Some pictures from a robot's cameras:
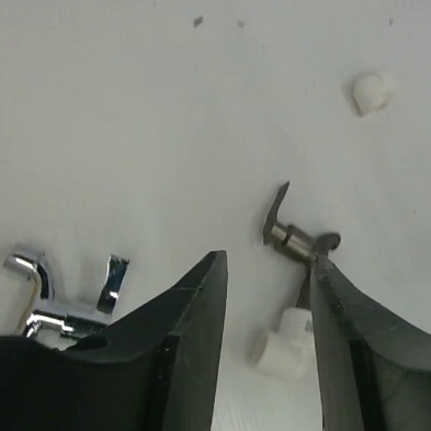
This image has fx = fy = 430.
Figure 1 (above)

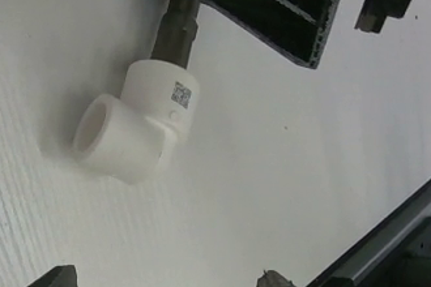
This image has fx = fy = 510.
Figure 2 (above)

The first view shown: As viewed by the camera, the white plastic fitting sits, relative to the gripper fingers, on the right.
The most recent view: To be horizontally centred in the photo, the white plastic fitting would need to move right.
